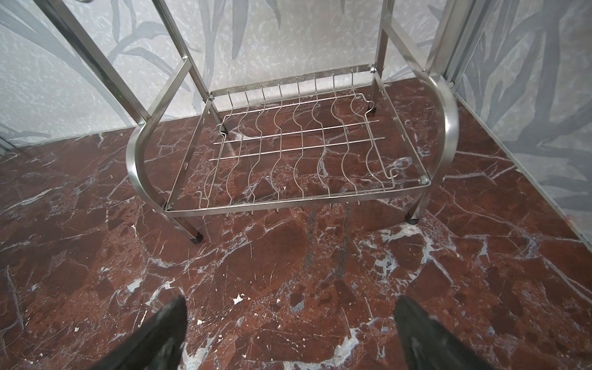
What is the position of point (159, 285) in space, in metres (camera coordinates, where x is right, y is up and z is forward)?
(-0.180, -0.129, 0.288)

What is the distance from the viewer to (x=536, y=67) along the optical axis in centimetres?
32.0

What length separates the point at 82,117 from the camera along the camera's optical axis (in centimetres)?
55.7

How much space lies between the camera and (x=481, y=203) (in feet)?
0.922

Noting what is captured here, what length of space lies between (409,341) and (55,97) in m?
0.803

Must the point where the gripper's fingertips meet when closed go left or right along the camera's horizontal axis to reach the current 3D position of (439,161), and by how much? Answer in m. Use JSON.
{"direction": "right", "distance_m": 0.144}

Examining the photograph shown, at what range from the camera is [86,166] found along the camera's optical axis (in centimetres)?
47.4

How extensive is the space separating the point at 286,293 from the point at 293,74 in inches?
17.10

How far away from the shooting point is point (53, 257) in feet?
1.129

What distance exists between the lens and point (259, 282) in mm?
270

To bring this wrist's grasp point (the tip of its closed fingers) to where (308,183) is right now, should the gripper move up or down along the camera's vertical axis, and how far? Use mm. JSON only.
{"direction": "up", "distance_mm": 54}

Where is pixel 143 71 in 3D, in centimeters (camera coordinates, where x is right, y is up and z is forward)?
(-33.4, 24.6, 47.7)

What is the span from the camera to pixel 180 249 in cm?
31.5

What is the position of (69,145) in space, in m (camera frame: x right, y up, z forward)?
(-0.567, 0.100, 0.535)

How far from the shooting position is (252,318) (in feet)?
0.813

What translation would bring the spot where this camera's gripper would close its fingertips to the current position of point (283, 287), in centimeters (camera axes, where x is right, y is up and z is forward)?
(-0.8, -6.8, 16.7)

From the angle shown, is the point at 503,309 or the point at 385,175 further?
the point at 385,175

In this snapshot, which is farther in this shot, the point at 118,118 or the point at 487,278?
the point at 118,118

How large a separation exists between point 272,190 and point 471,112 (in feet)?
1.254

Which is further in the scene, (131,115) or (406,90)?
(406,90)

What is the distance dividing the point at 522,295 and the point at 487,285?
30 mm

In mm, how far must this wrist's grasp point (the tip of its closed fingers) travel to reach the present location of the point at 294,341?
173

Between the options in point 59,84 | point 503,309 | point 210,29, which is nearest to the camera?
point 503,309

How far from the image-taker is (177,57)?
1.503ft

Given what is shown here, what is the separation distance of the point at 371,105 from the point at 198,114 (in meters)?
0.432

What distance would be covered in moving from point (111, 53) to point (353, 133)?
1.765 ft

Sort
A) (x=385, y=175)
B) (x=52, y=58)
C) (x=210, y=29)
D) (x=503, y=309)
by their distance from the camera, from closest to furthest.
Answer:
(x=503, y=309) → (x=385, y=175) → (x=210, y=29) → (x=52, y=58)
